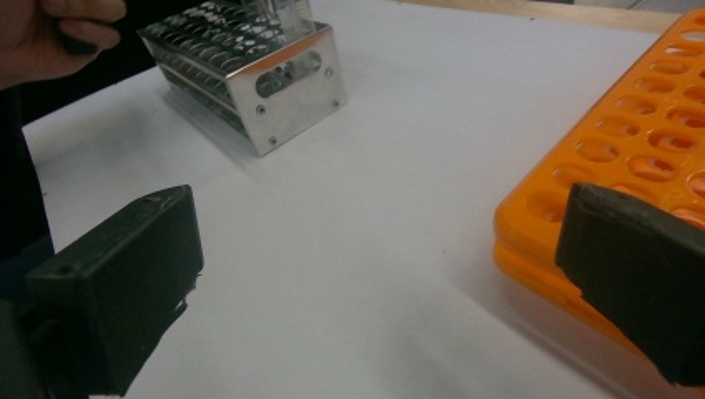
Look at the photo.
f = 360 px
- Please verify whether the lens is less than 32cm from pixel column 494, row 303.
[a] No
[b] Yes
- b
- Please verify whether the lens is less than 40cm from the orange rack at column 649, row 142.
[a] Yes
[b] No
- a
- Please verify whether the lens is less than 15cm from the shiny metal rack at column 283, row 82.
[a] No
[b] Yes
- a
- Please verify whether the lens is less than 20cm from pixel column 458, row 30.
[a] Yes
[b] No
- b
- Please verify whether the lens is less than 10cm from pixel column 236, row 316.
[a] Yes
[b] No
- b
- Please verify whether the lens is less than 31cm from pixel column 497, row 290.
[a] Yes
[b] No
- a
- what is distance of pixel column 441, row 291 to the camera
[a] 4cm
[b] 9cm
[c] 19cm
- c
